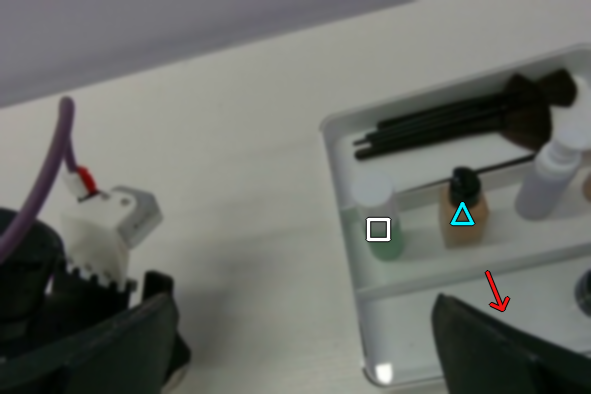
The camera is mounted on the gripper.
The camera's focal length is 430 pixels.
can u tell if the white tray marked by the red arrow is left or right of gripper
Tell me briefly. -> Right, I think.
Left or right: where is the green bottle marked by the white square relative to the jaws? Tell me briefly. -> Easy: right.
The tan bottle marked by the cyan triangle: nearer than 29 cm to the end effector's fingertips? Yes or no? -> yes
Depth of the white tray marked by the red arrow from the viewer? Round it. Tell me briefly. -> Roughly 36 cm from the viewpoint.
